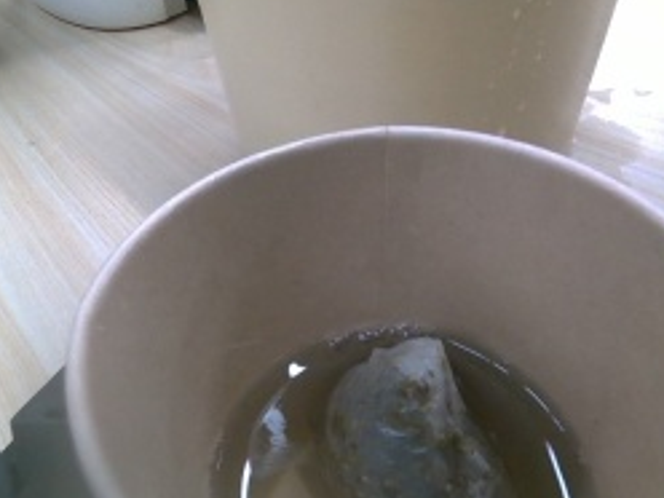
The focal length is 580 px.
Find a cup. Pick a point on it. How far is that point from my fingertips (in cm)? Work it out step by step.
Where the fingertips would meet: pixel (371, 338), depth ≈ 11.2 cm
Cup: pixel (344, 57), depth ≈ 16.2 cm
Forward = object depth - fingertip depth = 16.2 - 11.2 = 5.0 cm
Right of the fingertips ≈ -0.4 cm
Down from the fingertips ≈ -7.5 cm
Total distance = √(forward² + right² + down²) = √(5.0² + (-0.4)² + (-7.5)²) = 9.0 cm
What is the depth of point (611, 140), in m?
0.228
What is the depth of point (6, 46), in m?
0.339
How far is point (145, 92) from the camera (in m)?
0.285
